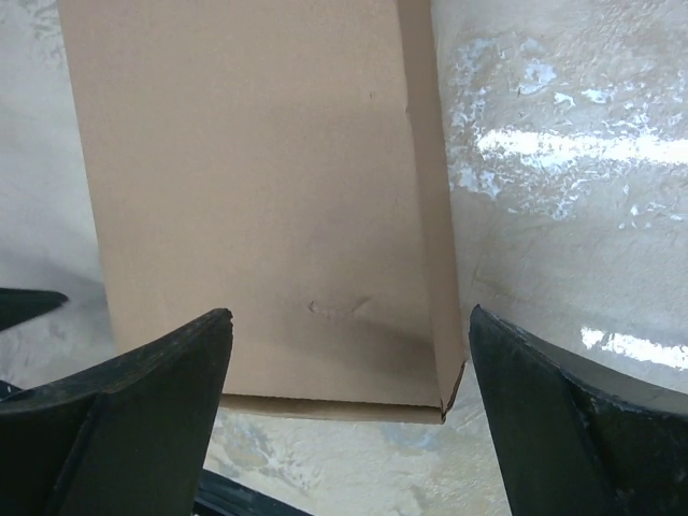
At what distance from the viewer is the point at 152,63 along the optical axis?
7.78 inches

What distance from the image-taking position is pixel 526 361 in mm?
100

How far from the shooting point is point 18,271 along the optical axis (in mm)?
374

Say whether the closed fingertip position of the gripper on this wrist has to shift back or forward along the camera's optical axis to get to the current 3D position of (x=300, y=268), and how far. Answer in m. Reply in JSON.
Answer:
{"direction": "forward", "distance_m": 0.033}

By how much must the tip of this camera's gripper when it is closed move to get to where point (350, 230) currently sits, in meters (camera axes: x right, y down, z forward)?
(0.001, -0.032, 0.023)

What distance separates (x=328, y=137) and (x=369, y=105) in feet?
0.067

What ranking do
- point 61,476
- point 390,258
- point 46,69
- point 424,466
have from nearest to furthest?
point 61,476 < point 390,258 < point 424,466 < point 46,69

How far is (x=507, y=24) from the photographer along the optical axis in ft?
0.637

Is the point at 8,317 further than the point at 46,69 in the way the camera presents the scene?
No

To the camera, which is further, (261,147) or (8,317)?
(8,317)

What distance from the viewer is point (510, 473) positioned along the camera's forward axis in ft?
0.366

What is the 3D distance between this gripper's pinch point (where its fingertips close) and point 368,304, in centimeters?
2.5

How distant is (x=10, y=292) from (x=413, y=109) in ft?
0.880

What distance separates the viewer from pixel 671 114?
17.5cm

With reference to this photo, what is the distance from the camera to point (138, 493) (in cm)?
8.5

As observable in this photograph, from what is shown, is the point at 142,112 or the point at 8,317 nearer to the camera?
the point at 142,112

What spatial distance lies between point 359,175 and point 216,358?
0.283 ft

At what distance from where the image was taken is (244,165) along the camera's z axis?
186 millimetres

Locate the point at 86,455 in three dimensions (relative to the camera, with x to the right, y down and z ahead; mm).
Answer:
(-44, 31, 69)

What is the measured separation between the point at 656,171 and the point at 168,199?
0.222 meters

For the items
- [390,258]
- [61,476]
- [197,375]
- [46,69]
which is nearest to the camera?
[61,476]

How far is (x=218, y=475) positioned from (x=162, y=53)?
0.280 metres

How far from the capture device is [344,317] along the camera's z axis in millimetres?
178

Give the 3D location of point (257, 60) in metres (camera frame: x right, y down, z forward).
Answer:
(-0.040, -0.086, 0.177)

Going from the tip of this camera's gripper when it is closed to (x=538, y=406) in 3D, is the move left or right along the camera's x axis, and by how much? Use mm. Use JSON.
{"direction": "right", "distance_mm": 43}

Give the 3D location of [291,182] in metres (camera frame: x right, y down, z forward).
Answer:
(-0.026, -0.035, 0.179)
